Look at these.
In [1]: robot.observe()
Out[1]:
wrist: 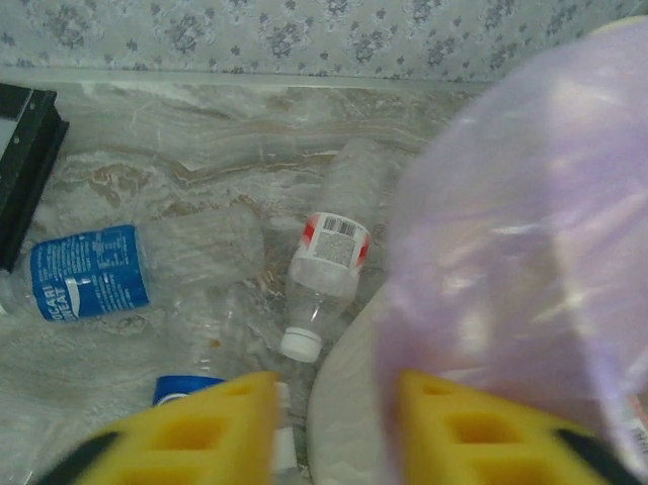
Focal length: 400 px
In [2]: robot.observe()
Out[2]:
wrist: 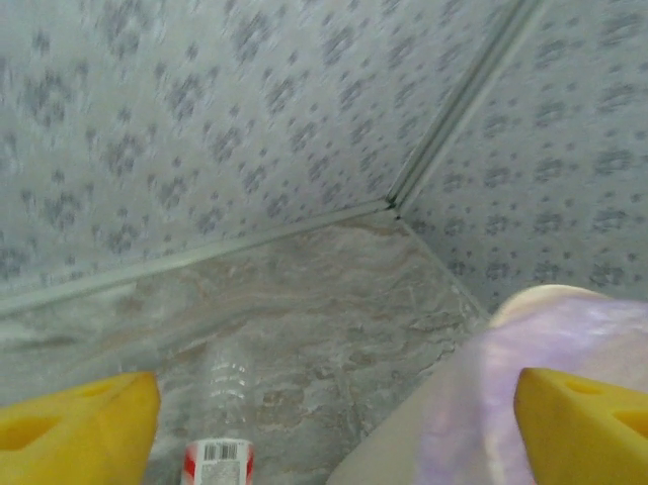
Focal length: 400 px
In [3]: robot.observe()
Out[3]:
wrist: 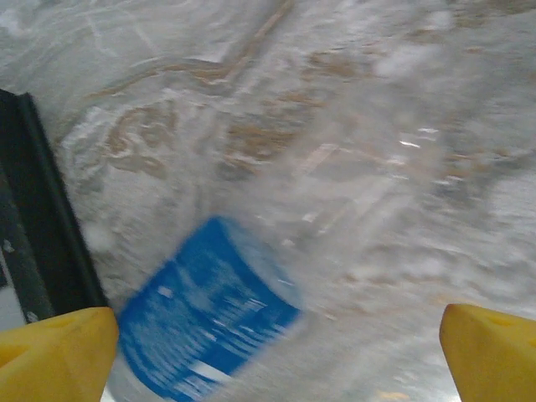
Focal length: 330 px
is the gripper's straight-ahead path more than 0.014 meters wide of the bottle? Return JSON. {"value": true}
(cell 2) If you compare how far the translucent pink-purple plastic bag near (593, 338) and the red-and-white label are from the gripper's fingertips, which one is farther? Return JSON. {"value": "red-and-white label"}
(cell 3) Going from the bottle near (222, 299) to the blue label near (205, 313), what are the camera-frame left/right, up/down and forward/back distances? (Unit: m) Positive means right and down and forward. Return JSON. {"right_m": -0.007, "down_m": 0.006, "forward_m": 0.000}
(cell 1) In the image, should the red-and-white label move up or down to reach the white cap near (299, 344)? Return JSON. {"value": "down"}
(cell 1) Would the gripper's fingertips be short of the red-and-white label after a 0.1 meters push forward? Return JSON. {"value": true}
